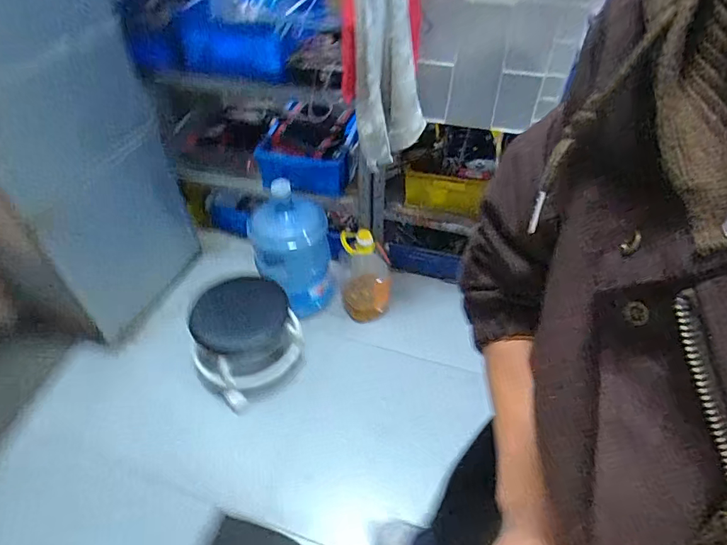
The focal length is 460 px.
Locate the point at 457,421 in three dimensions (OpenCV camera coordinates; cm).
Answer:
(26.6, 42.3, 129.2)

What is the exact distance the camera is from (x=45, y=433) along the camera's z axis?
1.242m

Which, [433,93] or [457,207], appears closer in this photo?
[433,93]

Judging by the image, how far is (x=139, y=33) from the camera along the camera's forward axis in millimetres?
1162

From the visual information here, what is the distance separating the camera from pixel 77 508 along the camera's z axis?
3.586ft

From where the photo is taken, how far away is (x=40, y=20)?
1.079m

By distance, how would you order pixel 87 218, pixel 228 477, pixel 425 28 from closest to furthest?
pixel 425 28, pixel 228 477, pixel 87 218

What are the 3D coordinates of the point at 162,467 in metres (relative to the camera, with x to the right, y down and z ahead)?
(-0.527, 0.512, 1.197)

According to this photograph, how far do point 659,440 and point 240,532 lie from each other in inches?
46.01

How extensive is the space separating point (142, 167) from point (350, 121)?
2.366 feet

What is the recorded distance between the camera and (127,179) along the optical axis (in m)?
1.522

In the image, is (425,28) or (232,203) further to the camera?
(232,203)

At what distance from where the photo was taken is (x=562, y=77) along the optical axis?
100.3 centimetres

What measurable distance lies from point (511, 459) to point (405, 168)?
4.084ft

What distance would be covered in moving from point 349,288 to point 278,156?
1.621 ft

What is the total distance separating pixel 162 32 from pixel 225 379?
938 mm

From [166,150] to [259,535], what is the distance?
1206 millimetres

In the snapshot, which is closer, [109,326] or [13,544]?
[13,544]

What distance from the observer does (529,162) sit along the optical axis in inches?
13.03

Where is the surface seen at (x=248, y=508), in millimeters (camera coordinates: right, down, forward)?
(-290, 595, 1152)

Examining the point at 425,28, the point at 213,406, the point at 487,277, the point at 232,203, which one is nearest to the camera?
the point at 487,277

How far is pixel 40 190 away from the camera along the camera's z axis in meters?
1.387

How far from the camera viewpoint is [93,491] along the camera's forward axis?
1.137m
